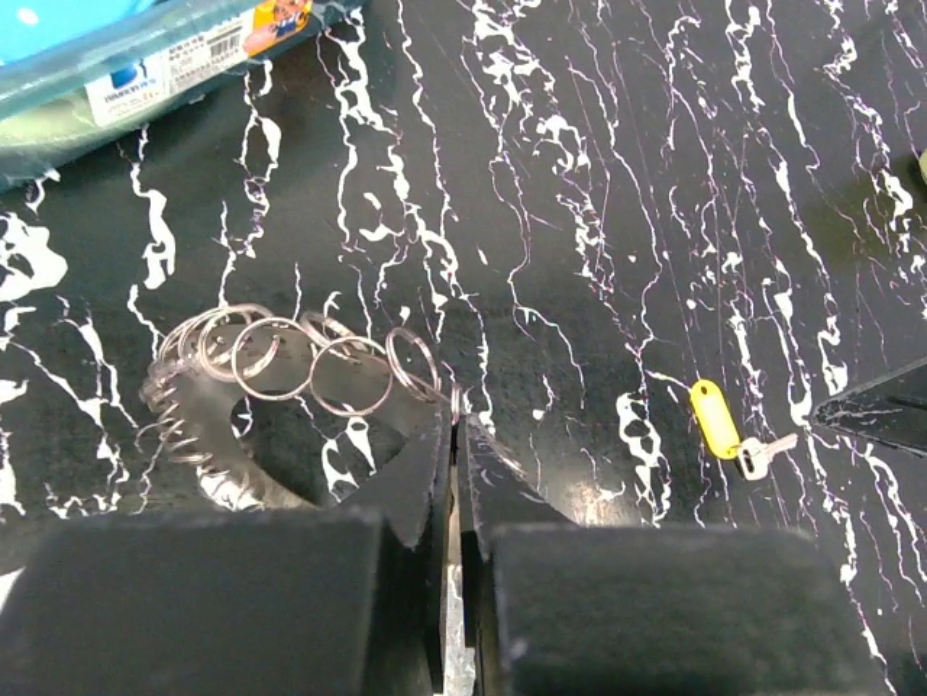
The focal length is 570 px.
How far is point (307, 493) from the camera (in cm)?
26.1
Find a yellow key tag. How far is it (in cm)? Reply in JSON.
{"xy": [713, 413], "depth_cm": 34.1}
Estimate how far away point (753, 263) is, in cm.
39.2
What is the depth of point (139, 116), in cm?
26.8
